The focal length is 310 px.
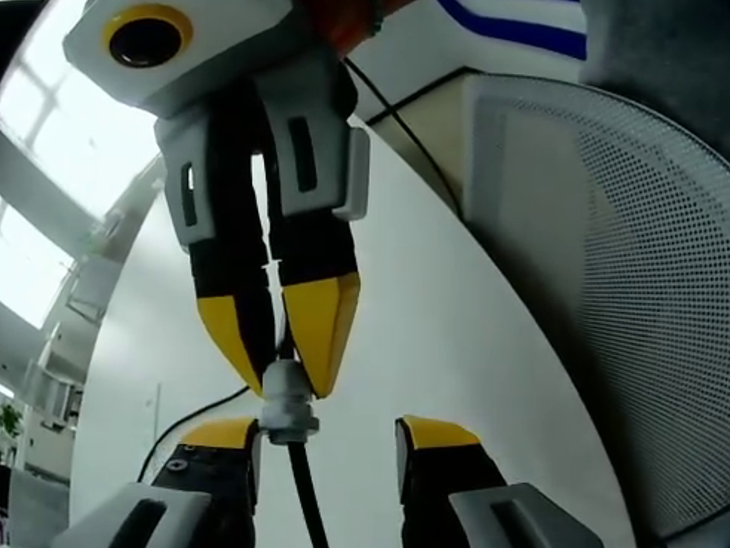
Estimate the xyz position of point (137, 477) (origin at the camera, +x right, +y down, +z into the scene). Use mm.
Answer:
(-391, 366, 360)

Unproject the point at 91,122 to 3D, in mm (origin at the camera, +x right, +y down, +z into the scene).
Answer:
(-2216, -1302, 1636)

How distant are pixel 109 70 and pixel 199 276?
0.087 meters

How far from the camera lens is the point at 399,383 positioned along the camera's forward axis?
281mm

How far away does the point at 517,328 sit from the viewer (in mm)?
254

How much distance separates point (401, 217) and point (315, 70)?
32.3 cm

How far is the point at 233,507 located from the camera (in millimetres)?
56

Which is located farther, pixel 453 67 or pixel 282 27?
pixel 453 67

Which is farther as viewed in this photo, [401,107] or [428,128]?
[401,107]

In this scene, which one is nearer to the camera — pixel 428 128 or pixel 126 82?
pixel 126 82

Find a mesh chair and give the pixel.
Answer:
(632, 290)

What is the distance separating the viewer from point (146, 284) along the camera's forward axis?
0.814 meters

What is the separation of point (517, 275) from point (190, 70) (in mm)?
325

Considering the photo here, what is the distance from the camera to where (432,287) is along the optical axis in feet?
1.063

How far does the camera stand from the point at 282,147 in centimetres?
9.8

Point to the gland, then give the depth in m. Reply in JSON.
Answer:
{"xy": [287, 401], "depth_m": 0.105}

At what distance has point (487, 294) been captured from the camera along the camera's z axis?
0.288 m

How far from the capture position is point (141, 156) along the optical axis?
6.676ft

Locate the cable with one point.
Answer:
(309,507)
